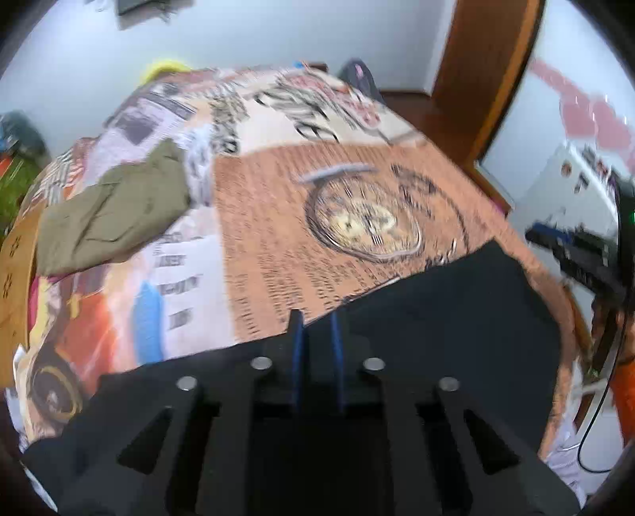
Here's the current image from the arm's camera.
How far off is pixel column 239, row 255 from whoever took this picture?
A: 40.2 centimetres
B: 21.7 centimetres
B

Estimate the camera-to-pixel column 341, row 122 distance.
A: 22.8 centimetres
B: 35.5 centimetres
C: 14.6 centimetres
B

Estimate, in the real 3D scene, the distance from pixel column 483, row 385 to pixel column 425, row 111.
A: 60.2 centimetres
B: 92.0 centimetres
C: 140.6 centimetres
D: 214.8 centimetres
D

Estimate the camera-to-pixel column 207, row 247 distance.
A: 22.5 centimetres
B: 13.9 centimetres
A

